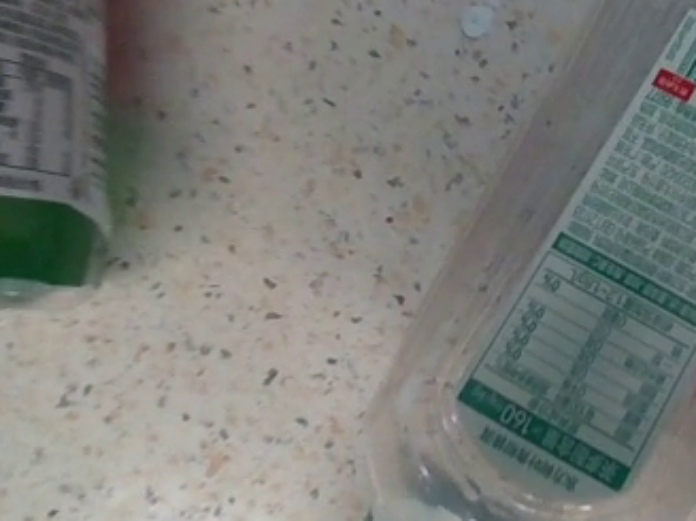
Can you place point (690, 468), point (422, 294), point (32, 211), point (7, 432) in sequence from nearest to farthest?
point (690, 468), point (32, 211), point (422, 294), point (7, 432)

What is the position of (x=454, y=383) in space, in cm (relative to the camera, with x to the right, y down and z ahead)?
(1.7, 2.0, 13.1)

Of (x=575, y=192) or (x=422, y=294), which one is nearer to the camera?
(x=575, y=192)

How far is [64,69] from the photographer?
17.2 cm

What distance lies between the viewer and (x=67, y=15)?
17.4 cm

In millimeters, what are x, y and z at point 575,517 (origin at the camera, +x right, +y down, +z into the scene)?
(36, 41, 126)

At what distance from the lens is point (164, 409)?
7.98 inches

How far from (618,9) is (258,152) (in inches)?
3.79

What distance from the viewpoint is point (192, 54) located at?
0.678 ft

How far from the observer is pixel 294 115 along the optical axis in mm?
200

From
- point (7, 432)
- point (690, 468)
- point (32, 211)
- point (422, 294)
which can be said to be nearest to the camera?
point (690, 468)

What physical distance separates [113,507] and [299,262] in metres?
0.075

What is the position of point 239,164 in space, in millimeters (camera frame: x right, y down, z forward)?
(-25, -22, 202)

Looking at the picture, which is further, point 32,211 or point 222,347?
point 222,347

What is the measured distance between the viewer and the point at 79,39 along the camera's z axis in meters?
0.177

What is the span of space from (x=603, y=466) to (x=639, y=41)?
66 millimetres

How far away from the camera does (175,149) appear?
20.6cm

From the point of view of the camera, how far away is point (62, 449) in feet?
0.683

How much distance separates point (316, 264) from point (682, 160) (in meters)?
0.095

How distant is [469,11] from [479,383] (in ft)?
0.323

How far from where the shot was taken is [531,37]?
18.8 cm

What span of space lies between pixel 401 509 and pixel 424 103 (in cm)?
9.5

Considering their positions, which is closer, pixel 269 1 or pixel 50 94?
pixel 50 94
